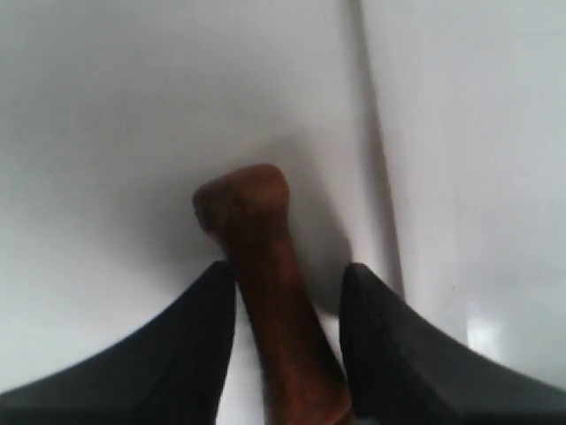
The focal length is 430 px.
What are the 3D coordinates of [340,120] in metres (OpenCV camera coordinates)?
(0.017, -0.021, 0.124)

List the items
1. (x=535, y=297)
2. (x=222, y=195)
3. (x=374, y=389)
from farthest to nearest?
(x=535, y=297), (x=222, y=195), (x=374, y=389)

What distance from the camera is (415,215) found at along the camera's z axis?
13.1cm

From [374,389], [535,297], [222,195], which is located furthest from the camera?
[535,297]

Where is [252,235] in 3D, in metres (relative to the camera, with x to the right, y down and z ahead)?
(-0.008, 0.011, 0.113)

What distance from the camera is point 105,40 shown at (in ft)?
0.38

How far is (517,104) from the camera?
0.13 m

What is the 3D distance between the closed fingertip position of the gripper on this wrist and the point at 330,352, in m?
0.01

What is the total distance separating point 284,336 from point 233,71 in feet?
0.24

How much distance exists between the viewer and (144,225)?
0.12 metres

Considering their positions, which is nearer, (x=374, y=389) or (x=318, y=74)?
(x=374, y=389)

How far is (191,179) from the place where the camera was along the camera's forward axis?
123mm

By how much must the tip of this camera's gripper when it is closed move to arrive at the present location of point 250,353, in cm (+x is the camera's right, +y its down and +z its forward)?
(-1.1, 1.4, 1.1)

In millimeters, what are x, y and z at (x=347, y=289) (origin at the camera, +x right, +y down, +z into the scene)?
(16, 24, 108)

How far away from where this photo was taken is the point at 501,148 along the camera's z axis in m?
0.13

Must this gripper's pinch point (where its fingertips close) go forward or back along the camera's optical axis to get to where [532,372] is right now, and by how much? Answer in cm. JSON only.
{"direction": "forward", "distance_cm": 2.4}

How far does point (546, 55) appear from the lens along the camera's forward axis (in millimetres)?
128

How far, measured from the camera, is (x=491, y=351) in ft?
0.46

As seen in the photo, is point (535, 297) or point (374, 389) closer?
point (374, 389)

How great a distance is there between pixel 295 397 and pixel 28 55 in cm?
11.2

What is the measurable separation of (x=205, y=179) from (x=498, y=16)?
0.10 metres

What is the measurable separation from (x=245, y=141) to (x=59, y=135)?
5.0 cm

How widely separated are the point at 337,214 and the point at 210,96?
0.161 ft

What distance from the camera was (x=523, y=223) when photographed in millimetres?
136

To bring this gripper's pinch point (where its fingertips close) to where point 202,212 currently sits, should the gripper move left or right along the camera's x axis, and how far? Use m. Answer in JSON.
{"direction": "left", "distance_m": 0.023}

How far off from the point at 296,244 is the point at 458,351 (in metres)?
0.06
